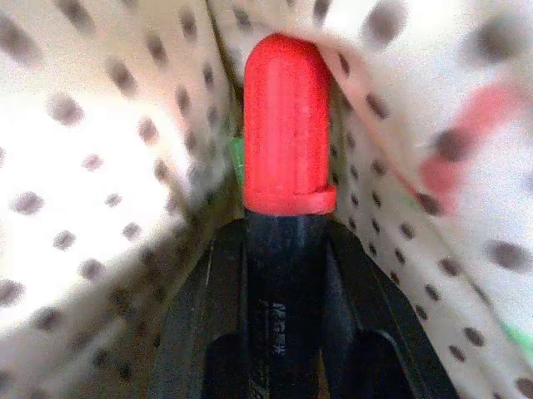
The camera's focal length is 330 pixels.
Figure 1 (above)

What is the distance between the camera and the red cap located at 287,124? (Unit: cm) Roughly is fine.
7

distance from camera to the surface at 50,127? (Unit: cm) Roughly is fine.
6

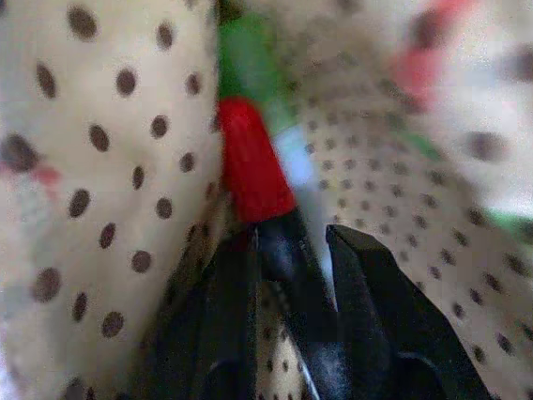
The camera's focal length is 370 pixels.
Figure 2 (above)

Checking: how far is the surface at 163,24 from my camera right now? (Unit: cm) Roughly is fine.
6

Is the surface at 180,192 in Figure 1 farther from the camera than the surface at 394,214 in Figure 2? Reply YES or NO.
NO

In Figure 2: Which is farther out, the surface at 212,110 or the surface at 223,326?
surface at 212,110

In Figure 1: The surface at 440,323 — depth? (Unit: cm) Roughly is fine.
9

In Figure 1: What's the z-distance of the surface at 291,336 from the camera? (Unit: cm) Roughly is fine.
8

